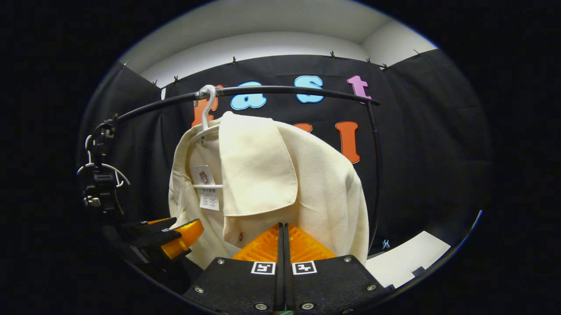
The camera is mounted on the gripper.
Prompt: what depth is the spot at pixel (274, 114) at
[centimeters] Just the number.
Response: 83.8

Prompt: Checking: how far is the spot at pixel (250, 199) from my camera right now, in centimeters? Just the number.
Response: 12.7

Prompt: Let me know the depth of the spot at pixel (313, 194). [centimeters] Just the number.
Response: 13.0

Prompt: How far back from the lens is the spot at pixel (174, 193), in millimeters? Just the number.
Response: 208

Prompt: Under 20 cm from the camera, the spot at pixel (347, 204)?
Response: Yes

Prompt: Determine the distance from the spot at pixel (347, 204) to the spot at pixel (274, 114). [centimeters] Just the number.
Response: 82.0

